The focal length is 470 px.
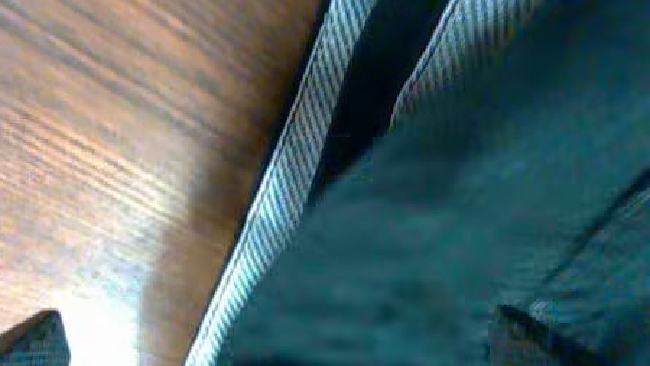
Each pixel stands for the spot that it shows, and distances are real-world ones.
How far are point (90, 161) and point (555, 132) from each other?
0.138 m

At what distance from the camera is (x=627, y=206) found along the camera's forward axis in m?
0.185

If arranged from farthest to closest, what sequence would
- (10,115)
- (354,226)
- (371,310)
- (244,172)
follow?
(371,310) → (354,226) → (244,172) → (10,115)

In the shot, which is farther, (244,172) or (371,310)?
(371,310)

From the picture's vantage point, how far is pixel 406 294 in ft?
0.553

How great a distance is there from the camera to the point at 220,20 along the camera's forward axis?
0.105m

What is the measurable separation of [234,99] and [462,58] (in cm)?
6.3

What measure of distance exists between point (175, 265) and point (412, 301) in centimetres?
8.5

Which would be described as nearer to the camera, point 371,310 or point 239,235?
point 239,235

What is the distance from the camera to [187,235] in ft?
0.422

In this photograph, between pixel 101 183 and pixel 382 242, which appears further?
pixel 382 242

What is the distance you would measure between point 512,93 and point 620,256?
10.2cm

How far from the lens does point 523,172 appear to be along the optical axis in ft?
0.520

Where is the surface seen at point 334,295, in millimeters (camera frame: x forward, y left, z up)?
(158, -3, -37)

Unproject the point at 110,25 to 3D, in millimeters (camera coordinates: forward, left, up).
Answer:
(97, 47, 34)

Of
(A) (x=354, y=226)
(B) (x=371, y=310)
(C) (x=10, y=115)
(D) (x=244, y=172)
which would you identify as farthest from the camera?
(B) (x=371, y=310)

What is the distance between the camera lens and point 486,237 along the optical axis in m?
0.168

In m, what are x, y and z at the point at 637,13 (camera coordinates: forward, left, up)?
(0.141, -0.089, 0.049)

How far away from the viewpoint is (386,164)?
0.454ft

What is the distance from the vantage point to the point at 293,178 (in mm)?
131

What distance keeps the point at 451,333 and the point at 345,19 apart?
130 millimetres

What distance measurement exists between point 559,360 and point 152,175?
3.72 inches

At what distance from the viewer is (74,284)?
0.124 meters
